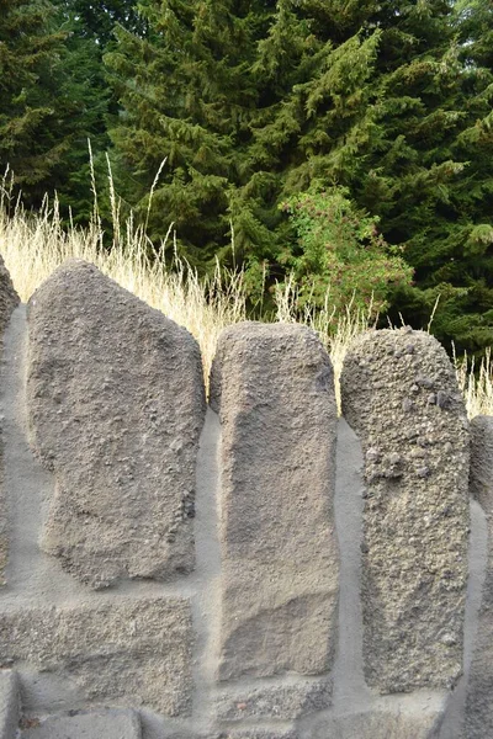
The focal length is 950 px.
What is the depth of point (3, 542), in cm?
151.4
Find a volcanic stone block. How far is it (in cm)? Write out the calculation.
Pixel: (411, 508)
Edge pixels: (401, 330), (418, 687)
Size in pixels = sqrt((418 - 401)**2 + (687 - 330)**2) = 357 px
Physical size ~ 59.0 cm
Distance = focal length * physical size / size in pixels = 950 * 59.0 / 357 = 157.0 cm
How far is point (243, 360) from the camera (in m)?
1.559
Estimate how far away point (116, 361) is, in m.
1.538
